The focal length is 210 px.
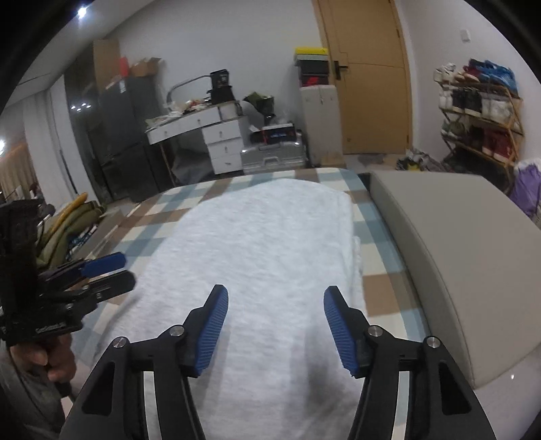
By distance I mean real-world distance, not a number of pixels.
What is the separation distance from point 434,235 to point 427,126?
6.992 feet

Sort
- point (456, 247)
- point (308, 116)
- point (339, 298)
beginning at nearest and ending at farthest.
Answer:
point (339, 298) < point (456, 247) < point (308, 116)

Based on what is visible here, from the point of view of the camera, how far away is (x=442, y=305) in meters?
0.157

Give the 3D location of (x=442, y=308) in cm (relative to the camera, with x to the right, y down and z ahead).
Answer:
(16.9, 7.4, 15.5)

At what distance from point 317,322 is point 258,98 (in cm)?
192.7

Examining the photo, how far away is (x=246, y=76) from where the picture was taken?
5.337ft

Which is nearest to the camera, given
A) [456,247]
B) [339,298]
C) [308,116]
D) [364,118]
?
[339,298]

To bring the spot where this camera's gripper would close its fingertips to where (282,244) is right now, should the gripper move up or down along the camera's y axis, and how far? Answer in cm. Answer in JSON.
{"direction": "up", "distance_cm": 2.7}

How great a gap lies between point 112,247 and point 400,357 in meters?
0.602

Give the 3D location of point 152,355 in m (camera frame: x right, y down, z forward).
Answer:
(-0.048, 0.046, 0.061)

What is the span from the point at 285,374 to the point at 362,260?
20.6 centimetres

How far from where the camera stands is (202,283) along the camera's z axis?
192 mm

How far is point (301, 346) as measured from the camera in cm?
14.9

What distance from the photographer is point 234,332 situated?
162 mm

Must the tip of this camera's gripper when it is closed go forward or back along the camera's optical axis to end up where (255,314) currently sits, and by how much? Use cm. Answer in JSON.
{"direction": "forward", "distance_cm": 4.5}

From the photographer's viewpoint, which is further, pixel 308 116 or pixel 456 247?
pixel 308 116

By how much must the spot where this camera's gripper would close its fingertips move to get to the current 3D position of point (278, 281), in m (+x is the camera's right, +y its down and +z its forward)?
(0.000, 0.007, 0.069)

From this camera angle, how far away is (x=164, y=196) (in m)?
0.643

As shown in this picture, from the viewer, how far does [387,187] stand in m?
0.341

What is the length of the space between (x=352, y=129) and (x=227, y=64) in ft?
4.849

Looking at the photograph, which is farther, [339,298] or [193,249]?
[193,249]

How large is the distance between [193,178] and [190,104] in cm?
75.6

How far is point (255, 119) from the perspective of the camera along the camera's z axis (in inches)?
71.83

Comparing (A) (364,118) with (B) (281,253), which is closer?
(B) (281,253)

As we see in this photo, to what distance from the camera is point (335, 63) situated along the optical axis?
4.845 ft

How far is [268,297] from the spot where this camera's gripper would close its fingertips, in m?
0.061

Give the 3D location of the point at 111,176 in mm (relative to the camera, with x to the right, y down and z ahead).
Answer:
(-2049, -741, 1917)
